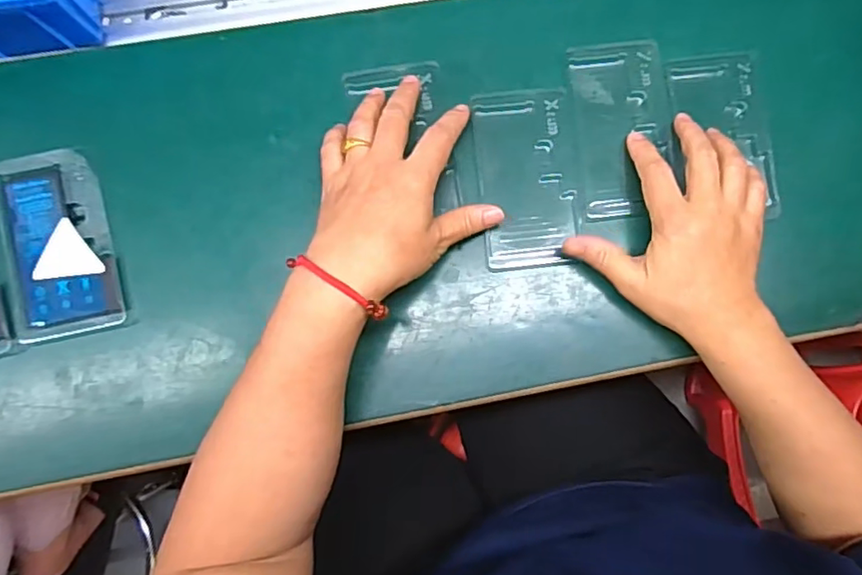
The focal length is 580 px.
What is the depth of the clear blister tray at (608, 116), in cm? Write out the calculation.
Edges: (612, 44), (634, 217)
Actual span ~ 12.8 cm
Span in the image = sqrt((634 - 612)**2 + (217 - 44)**2) = 174 px
Distance = focal length * actual span / span in the image = 580 * 12.8 / 174 = 42.7 cm
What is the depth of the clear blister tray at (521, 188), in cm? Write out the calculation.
Edges: (515, 92), (536, 268)
Actual span ~ 12.8 cm
Span in the image = sqrt((536 - 515)**2 + (268 - 92)**2) = 177 px
Distance = focal length * actual span / span in the image = 580 * 12.8 / 177 = 41.9 cm
